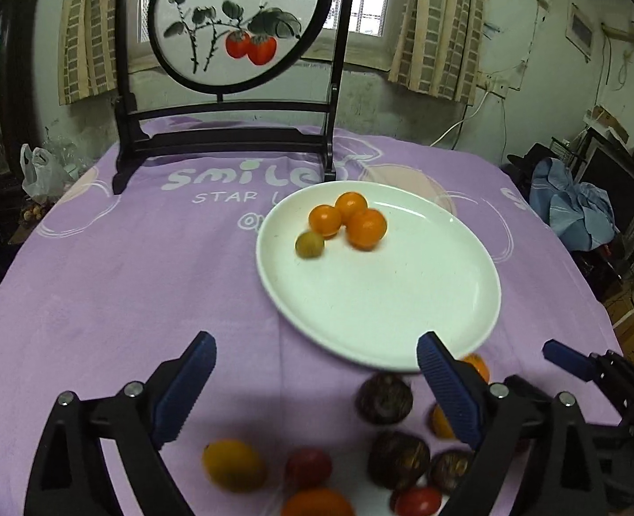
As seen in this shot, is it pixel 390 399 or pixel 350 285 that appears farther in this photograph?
pixel 350 285

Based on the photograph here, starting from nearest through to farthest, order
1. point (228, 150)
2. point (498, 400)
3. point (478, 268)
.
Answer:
point (498, 400)
point (478, 268)
point (228, 150)

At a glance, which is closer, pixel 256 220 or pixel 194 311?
pixel 194 311

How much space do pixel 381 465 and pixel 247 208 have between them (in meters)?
0.296

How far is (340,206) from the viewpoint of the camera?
310 millimetres

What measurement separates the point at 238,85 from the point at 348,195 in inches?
8.96

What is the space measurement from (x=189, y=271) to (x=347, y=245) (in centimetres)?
17.1

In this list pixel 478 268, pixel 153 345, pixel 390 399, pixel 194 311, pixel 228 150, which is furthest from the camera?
pixel 228 150

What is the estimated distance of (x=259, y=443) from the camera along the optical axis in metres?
0.154

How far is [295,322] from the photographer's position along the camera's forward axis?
192 millimetres

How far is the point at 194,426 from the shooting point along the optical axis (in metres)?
0.154

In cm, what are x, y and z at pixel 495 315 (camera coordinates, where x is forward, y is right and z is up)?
(21.0, 16.7, -5.3)

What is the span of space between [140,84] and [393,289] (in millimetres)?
1155

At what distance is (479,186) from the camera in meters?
0.439

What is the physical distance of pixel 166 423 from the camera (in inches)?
2.46

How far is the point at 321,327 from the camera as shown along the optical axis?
0.718ft

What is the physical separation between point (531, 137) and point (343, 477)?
60.78 inches

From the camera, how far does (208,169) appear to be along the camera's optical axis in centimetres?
38.9

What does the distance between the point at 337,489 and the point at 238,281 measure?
19.7cm

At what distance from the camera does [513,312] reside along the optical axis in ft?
0.837

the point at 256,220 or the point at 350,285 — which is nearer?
the point at 350,285

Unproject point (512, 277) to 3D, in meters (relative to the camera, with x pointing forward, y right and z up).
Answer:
(0.292, 0.259, -0.025)

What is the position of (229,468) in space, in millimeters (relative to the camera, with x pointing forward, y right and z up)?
(117, -50, -122)
